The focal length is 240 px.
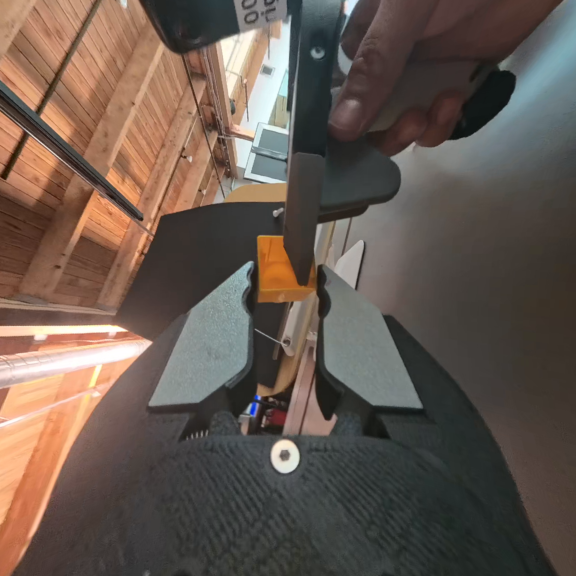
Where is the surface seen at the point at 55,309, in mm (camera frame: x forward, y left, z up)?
(2539, 2448, -229)

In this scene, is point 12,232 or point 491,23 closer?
point 491,23

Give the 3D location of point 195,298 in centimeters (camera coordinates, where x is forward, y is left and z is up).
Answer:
(42.3, 16.1, -1.8)

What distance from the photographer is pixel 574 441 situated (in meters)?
0.094

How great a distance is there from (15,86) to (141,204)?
2.061 m

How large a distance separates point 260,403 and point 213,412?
2242 mm

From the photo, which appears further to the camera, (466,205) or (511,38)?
(466,205)

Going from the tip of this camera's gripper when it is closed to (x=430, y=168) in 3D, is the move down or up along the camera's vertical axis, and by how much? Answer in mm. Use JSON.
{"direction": "up", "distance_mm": 116}

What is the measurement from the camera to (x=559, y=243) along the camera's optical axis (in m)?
0.119

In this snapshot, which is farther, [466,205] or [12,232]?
[12,232]

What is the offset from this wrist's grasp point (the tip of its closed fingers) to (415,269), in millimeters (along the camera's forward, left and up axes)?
(85, -125, 4)

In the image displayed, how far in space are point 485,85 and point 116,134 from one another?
3.990 metres

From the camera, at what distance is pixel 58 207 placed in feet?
8.939

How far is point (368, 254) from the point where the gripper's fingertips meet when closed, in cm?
26.0

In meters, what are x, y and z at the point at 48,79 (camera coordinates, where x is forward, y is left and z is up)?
(2.289, 2.272, 1.974)

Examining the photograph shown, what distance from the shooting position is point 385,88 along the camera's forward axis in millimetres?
110

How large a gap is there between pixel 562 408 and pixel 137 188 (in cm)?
499.3

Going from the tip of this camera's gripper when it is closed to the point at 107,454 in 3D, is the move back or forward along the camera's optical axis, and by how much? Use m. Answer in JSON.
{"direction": "back", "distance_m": 0.099}

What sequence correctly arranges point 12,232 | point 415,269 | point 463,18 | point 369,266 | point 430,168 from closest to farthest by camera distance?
point 463,18, point 415,269, point 430,168, point 369,266, point 12,232

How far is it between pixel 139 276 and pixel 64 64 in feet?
10.877

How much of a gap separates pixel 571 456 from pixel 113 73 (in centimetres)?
452.0

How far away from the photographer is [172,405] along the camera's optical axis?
63 millimetres

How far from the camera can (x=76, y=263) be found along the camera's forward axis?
3.184m

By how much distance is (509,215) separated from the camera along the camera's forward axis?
0.151 m

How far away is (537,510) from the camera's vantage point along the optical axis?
0.099 metres

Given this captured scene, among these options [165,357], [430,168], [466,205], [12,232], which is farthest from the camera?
[12,232]

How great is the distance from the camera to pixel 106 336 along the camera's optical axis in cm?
341.9
